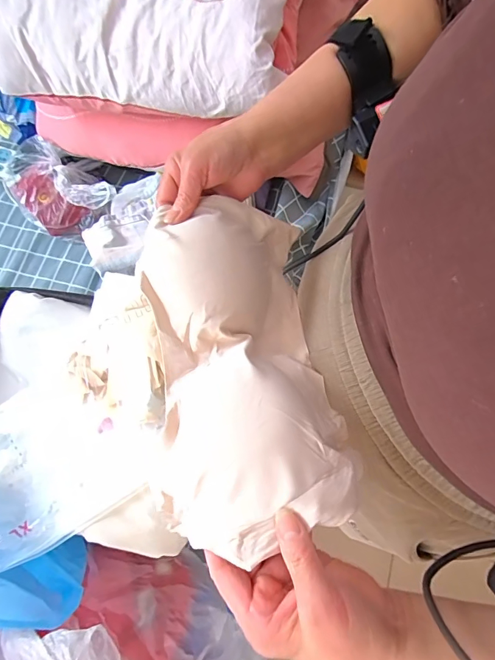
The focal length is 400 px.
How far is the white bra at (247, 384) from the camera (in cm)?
32.4
